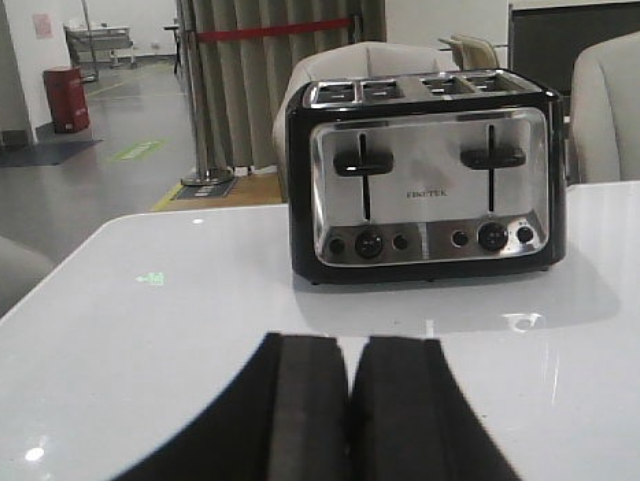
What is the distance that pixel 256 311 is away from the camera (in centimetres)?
62.1

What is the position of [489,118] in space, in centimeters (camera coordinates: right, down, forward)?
(15.0, -10.8, 58.7)

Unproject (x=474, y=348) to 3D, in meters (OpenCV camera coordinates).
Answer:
(0.121, 0.085, 0.523)

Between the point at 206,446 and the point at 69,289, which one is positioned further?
the point at 69,289

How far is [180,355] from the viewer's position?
0.556 metres

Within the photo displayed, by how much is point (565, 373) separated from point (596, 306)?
0.120 metres

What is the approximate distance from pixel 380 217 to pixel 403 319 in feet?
0.336

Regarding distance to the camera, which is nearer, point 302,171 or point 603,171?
point 302,171

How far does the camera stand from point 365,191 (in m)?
0.614

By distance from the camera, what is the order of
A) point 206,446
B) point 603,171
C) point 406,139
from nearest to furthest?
point 206,446
point 406,139
point 603,171

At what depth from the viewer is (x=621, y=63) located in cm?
135.1

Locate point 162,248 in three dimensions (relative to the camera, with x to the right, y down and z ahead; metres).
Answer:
(-0.185, 0.010, 0.805)

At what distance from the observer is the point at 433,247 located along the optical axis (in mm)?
620

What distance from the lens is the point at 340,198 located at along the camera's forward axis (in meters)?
0.617

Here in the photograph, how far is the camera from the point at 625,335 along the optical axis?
1.714 feet

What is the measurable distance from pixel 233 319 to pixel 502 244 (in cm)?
25.5

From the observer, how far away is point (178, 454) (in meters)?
0.081

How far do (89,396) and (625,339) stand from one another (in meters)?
0.409

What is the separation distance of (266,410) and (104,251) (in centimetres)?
76.4

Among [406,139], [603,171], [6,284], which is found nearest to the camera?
[406,139]

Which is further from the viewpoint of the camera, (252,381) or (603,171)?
(603,171)

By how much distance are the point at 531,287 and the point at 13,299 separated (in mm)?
544

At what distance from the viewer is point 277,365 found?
106 millimetres
